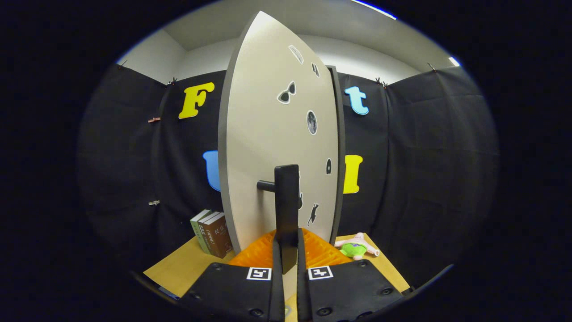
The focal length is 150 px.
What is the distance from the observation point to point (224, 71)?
0.82 metres

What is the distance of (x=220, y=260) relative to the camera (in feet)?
1.70

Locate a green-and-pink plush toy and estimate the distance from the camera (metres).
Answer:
(356,247), 0.566 metres

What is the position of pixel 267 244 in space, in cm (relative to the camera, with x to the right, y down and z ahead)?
(-1.9, 7.7, 10.8)

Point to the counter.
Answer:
[178, 268]

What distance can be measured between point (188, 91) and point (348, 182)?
1.50 meters

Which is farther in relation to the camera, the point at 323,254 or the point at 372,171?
the point at 372,171

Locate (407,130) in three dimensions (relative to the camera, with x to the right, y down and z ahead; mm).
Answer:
(857, -303, 774)

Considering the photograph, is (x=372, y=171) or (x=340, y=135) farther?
(x=372, y=171)

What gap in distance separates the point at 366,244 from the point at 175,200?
4.171 feet

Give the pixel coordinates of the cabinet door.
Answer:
(268,134)

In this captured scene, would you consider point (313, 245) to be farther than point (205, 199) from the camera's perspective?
No

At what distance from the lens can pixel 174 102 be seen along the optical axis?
80.1 centimetres

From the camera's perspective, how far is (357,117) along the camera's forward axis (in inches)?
37.09

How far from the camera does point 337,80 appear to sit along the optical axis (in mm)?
371

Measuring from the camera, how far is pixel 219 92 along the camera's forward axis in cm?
82.9

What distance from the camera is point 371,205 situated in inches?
40.42

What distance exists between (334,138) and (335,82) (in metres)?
0.22

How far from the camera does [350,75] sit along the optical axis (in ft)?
2.99

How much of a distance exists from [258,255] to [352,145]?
103.0 cm
